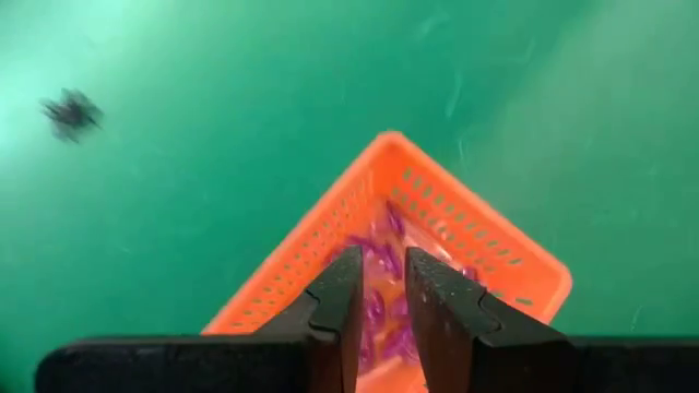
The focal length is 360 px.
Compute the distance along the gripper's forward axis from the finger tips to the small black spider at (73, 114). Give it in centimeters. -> 13.6 cm
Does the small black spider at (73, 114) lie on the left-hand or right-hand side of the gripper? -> left
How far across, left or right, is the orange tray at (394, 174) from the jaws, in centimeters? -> right 1.2 cm
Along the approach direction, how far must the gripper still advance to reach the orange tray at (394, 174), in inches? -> 3.4 in
